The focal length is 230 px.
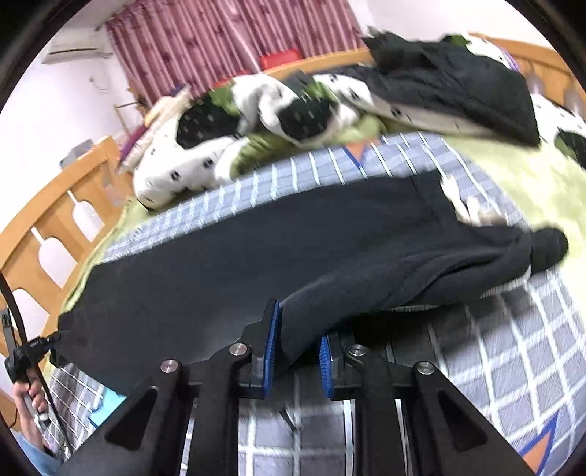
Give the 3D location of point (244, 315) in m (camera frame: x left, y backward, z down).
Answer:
(0.053, -0.216, 0.066)

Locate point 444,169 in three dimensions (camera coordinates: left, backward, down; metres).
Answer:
(-0.235, -0.290, -0.127)

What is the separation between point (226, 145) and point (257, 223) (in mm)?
266

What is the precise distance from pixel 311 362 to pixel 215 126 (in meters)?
0.52

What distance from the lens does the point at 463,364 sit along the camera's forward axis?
12.9 cm

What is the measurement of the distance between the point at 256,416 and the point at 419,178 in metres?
0.35

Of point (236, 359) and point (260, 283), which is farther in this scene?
point (260, 283)

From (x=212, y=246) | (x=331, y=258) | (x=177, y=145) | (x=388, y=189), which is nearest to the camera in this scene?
(x=331, y=258)

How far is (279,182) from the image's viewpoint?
43.0cm

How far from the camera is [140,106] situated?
1.59 meters

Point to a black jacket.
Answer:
[457,80]

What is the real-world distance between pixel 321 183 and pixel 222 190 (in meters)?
0.24

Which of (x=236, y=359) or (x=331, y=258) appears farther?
(x=331, y=258)

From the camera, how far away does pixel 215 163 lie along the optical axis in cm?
48.6

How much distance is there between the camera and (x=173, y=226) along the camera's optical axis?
1.558 ft

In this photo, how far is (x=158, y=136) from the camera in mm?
487

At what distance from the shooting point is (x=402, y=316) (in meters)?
0.18

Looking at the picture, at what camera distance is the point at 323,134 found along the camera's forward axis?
489mm
